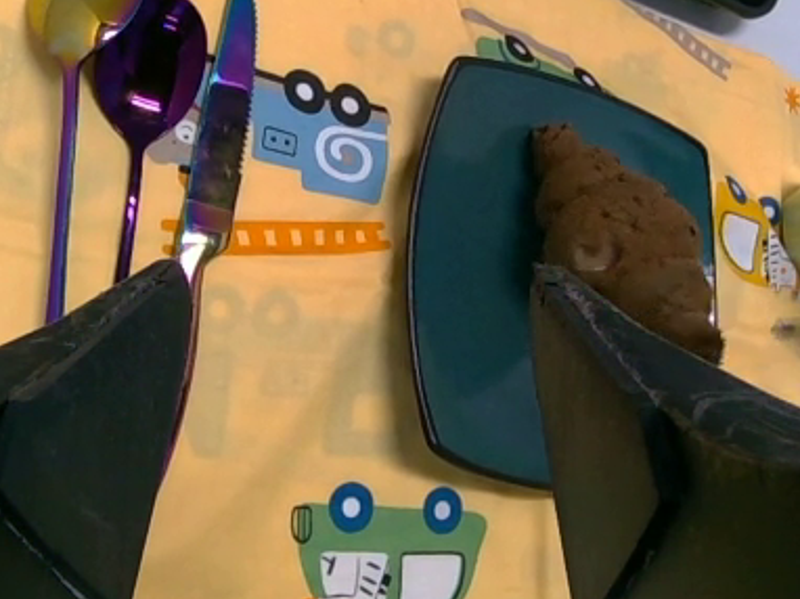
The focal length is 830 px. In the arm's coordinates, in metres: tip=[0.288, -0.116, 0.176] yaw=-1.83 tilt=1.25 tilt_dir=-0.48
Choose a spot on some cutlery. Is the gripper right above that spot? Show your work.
Cutlery: pixel (147, 68)
Spot straight below the gripper: (112, 353)
Gap right in the image ≈ -0.005 m (measured in the arm's xy plane; from this camera angle, the point appears right of the landing spot)
Gap up in the image ≈ 0.095 m
Image right, in the arm's axes = (cos(yaw), sin(yaw)) = (cos(-1.83), sin(-1.83)) = (-0.256, -0.967)
Image up, in the arm's axes = (-sin(yaw), cos(yaw)) = (0.967, -0.256)
Move = gap right × image right + gap up × image up = -0.005 × (-0.256, -0.967) + 0.095 × (0.967, -0.256) = (0.093, -0.019) m
Goal = tip + move = (0.288, -0.116) + (0.093, -0.019) = (0.381, -0.135) m
Distance to move = √(0.093² + (-0.019)²) = 0.095 m
Lined up (within 0.02 m)? 0.095 ≥ 0.02, so no
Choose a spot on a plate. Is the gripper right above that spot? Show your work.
Plate: pixel (474, 243)
Spot straight below the gripper: (112, 353)
Gap right in the image ≈ 0.140 m
Gap up in the image ≈ 0.053 m
Image right, in the arm's axes = (cos(yaw), sin(yaw)) = (cos(-1.83), sin(-1.83)) = (-0.256, -0.967)
Image up, in the arm's axes = (-sin(yaw), cos(yaw)) = (0.967, -0.256)
Move = gap right × image right + gap up × image up = 0.140 × (-0.256, -0.967) + 0.053 × (0.967, -0.256) = (0.015, -0.149) m
Goal = tip + move = (0.288, -0.116) + (0.015, -0.149) = (0.303, -0.265) m
Distance to move = √(0.015² + (-0.149)²) = 0.150 m
Lined up (within 0.02 m)? 0.150 ≥ 0.02, so no
